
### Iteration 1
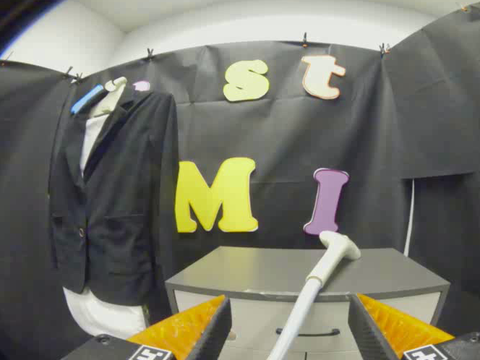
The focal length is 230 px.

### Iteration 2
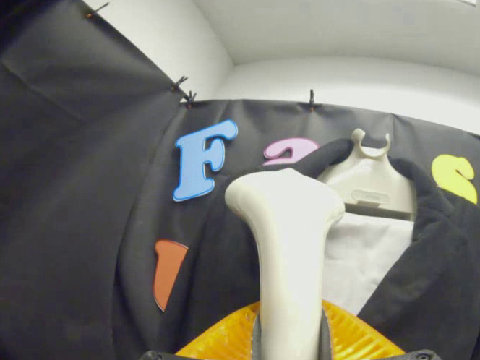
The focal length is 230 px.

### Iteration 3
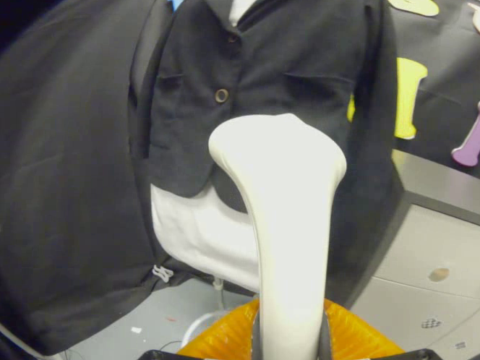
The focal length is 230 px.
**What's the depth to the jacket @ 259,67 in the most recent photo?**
31.1cm.

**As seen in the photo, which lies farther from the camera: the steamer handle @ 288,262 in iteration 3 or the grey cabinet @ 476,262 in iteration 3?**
The grey cabinet.

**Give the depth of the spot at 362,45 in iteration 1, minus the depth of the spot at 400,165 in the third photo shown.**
50.7cm.

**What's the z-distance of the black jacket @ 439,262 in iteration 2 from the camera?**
14.4cm.

